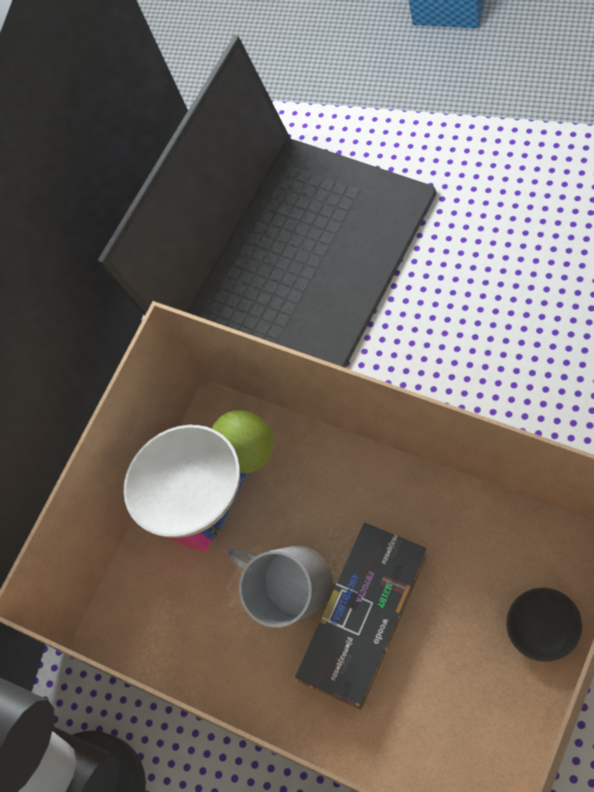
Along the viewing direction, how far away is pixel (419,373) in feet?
Roughly 5.1 ft
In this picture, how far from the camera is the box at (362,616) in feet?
Roughly 4.6 ft
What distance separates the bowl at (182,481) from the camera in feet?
Roughly 4.7 ft
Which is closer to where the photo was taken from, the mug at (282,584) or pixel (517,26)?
The mug at (282,584)
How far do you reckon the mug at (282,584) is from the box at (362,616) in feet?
Roughly 0.4 ft
